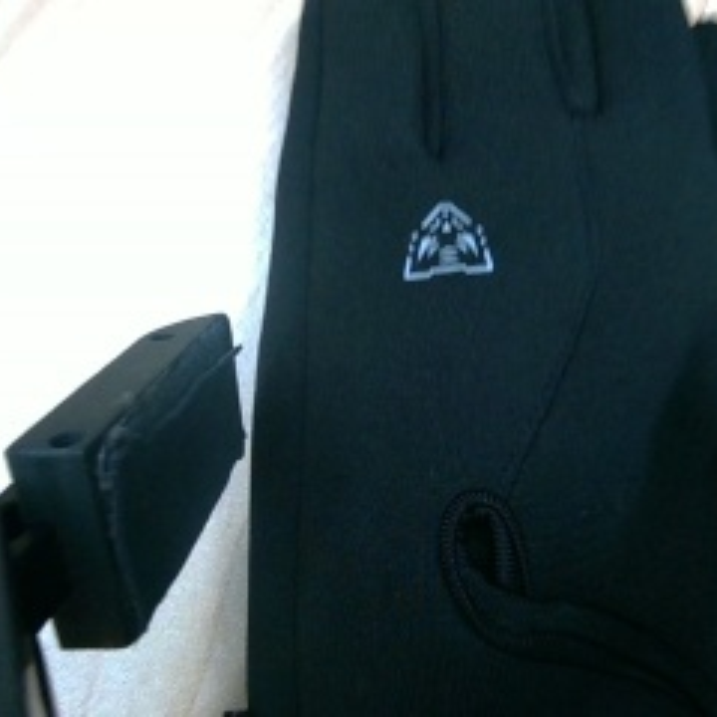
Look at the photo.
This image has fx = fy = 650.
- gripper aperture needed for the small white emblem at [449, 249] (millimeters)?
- My estimate is 15 mm.
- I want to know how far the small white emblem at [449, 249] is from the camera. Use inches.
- The camera is 4.9 in from the small white emblem at [449, 249].
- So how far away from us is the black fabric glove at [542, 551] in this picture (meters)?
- It's roughly 0.105 m from the lens.
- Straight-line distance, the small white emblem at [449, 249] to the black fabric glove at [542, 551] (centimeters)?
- Roughly 5.8 cm.
